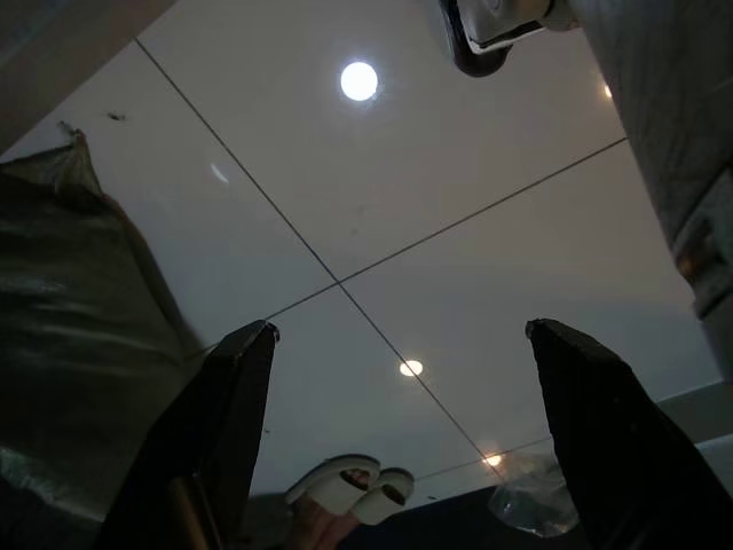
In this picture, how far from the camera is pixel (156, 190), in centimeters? I'd say 66.1 cm.
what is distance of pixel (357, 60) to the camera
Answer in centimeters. Close to 57.1 cm.
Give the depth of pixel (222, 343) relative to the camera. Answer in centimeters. About 9.5 cm.
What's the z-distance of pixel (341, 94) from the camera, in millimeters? About 598 mm from the camera.
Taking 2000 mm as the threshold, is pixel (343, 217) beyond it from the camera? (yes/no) No.
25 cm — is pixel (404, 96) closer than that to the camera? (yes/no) No.
